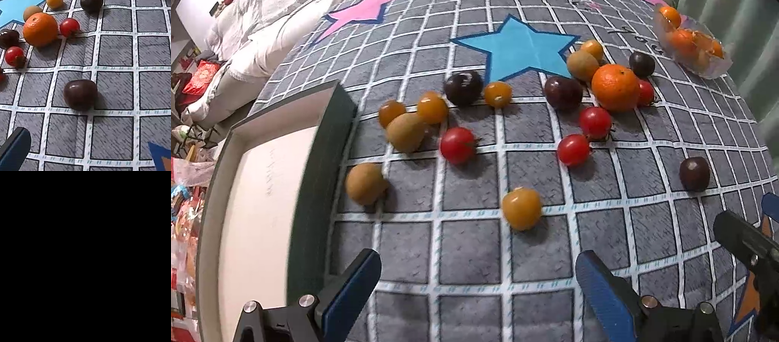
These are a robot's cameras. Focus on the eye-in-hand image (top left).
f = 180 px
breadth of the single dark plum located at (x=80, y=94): 2.9 cm
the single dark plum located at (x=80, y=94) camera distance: 14.5 cm
